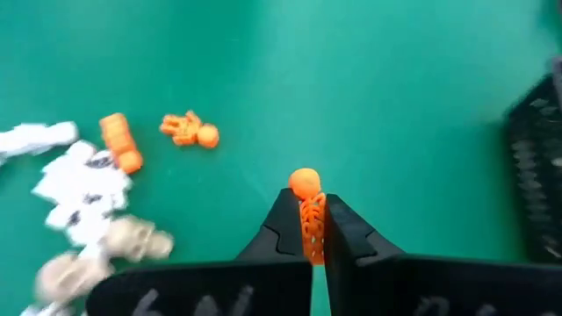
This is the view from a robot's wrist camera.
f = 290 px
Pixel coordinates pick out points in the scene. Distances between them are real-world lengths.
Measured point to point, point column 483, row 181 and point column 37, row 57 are 33 cm apart.
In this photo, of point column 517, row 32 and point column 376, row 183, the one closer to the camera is point column 376, row 183.
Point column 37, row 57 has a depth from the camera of 20 cm.
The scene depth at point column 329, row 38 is 24 cm.
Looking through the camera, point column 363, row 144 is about 20 cm away.
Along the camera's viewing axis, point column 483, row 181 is 20 cm out.
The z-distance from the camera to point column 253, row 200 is 18 cm.
